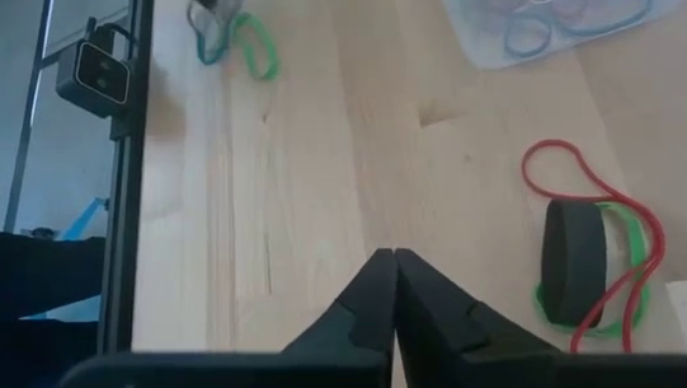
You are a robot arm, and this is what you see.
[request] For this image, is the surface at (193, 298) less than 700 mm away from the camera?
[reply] yes
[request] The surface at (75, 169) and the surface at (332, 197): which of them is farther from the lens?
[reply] the surface at (75, 169)
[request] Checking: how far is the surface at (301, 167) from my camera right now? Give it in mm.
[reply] 282 mm
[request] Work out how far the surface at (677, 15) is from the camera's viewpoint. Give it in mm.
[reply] 215 mm
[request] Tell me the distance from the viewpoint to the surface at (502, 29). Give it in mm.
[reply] 250 mm
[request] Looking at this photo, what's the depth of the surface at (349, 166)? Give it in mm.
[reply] 267 mm
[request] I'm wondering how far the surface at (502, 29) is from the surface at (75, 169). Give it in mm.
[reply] 1962 mm
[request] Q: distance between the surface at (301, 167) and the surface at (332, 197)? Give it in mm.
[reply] 34 mm
